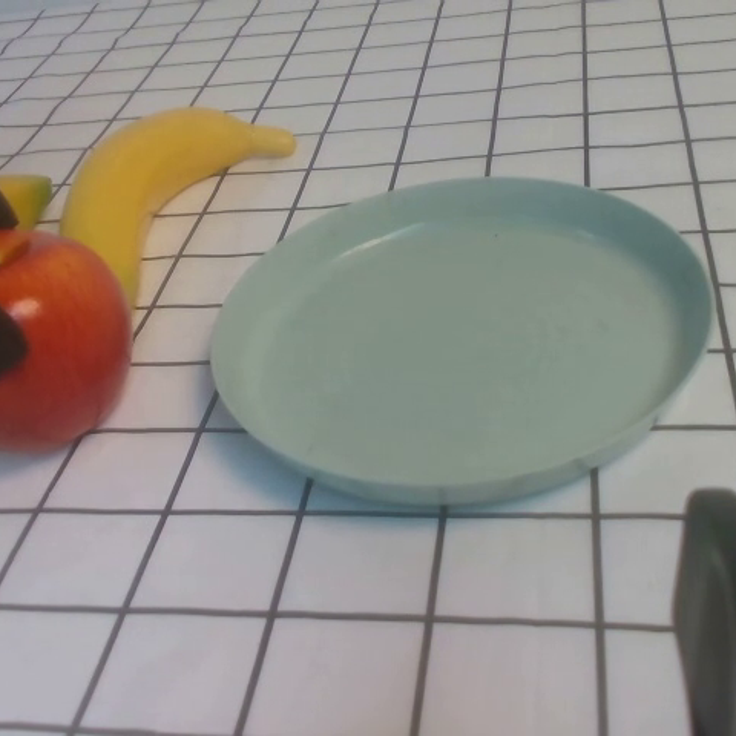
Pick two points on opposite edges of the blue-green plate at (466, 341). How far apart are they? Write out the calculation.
True size ≈ 18.6 cm
Edge pixels: (212, 363), (710, 320)
Apparent size = √((710 − 212)² + (363 − 320)²) = 500 px
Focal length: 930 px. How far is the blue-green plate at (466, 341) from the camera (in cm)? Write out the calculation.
Distance = focal length × true size / apparent size = 930 × 18.6 / 500 = 34.6 cm
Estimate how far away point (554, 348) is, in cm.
35.7
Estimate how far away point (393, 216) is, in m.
0.430
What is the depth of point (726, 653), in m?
0.079
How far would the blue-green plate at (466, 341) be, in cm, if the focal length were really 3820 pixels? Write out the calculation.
Distance = focal length × true size / apparent size = 3820 × 18.6 / 500 = 142.1 cm
